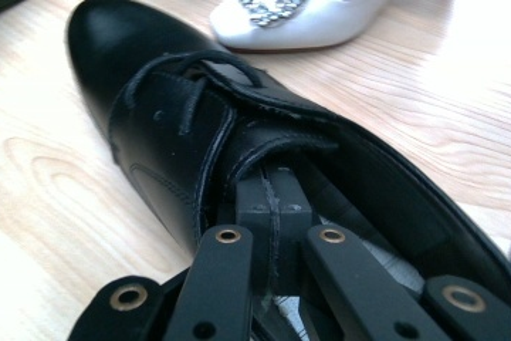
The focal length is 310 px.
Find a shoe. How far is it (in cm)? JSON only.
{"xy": [324, 23], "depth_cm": 19.5}
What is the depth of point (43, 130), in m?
0.220
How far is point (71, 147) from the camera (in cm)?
21.3
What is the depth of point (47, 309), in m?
0.177
